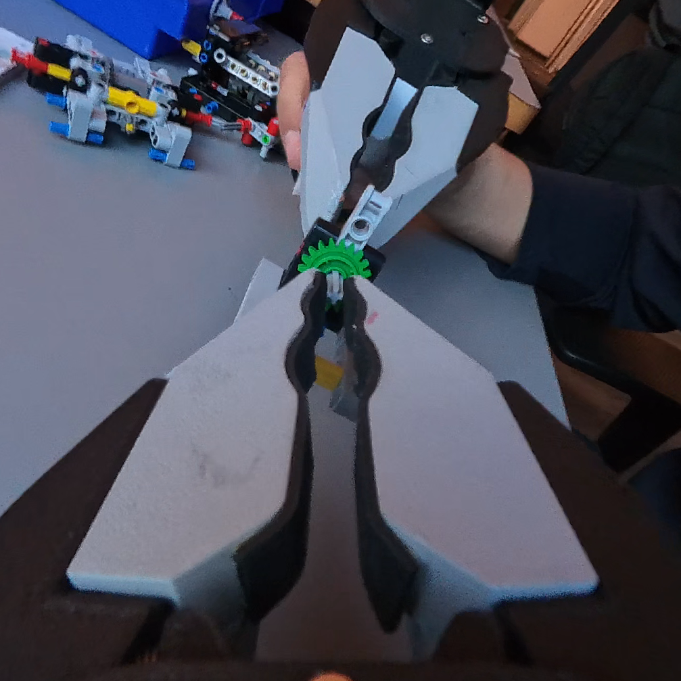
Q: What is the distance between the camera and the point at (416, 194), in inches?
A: 7.9 inches
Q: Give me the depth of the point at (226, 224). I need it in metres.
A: 0.284 metres
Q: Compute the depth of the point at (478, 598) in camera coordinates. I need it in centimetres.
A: 6.4 centimetres
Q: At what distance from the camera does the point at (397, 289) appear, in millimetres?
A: 325 millimetres
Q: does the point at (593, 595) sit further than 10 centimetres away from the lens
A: no
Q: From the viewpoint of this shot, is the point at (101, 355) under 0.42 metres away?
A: yes
